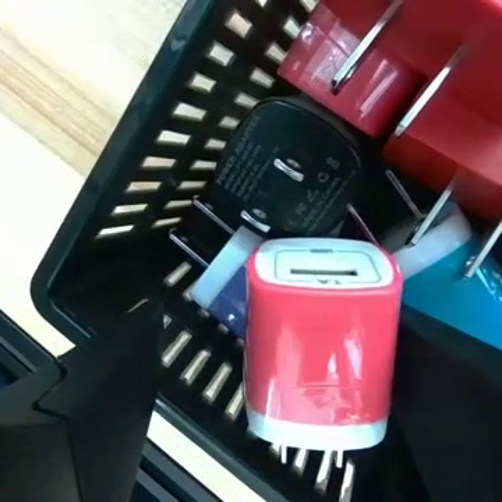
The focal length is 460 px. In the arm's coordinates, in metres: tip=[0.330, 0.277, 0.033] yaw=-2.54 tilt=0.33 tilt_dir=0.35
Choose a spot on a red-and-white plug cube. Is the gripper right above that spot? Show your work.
Red-and-white plug cube: at (324, 339)
Where the gripper would land: (282, 328)
Gap right in the image ≈ 0.012 m
Gap up in the image ≈ 0.011 m (as if seen from straight overhead; perspective puts the point's pixel below the landing spot)
Image right, in the arm's axes = (cos(yaw), sin(yaw)) = (cos(-2.54), sin(-2.54)) = (-0.824, -0.566)
Image up, in the arm's axes = (-sin(yaw), cos(yaw)) = (0.566, -0.824)
Move = gap right × image right + gap up × image up = 0.012 × (-0.824, -0.566) + 0.011 × (0.566, -0.824) = (-0.004, -0.016) m
Goal = tip + move = (0.330, 0.277) + (-0.004, -0.016) = (0.326, 0.261) m
Distance to move = √((-0.004)² + (-0.016)²) = 0.016 m
Lined up (within 0.02 m)? 0.016 < 0.02, so yes
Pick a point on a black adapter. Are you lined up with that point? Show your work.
Black adapter: at (289, 176)
Where the gripper would land: (282, 328)
Gap right in the image ≈ -0.001 m
Gap up in the image ≈ 0.036 m
Image right, in the arm's axes = (cos(yaw), sin(yaw)) = (cos(-2.54), sin(-2.54)) = (-0.824, -0.566)
Image up, in the arm's axes = (-sin(yaw), cos(yaw)) = (0.566, -0.824)
Move = gap right × image right + gap up × image up = -0.001 × (-0.824, -0.566) + 0.036 × (0.566, -0.824) = (0.021, -0.029) m
Goal = tip + move = (0.330, 0.277) + (0.021, -0.029) = (0.351, 0.248) m
Distance to move = √(0.021² + (-0.029)²) = 0.036 m
Lined up (within 0.02 m)? 0.036 ≥ 0.02, so no
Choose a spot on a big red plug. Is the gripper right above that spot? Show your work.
Big red plug: at (490, 96)
Where the gripper would land: (282, 328)
Gap right in the image ≈ 0.037 m
Gap up in the image ≈ 0.052 m
Image right, in the arm's axes = (cos(yaw), sin(yaw)) = (cos(-2.54), sin(-2.54)) = (-0.824, -0.566)
Image up, in the arm's axes = (-sin(yaw), cos(yaw)) = (0.566, -0.824)
Move = gap right × image right + gap up × image up = 0.037 × (-0.824, -0.566) + 0.052 × (0.566, -0.824) = (-0.001, -0.064) m
Goal = tip + move = (0.330, 0.277) + (-0.001, -0.064) = (0.329, 0.213) m
Distance to move = √((-0.001)² + (-0.064)²) = 0.064 m
Lined up (within 0.02 m)? 0.064 ≥ 0.02, so no
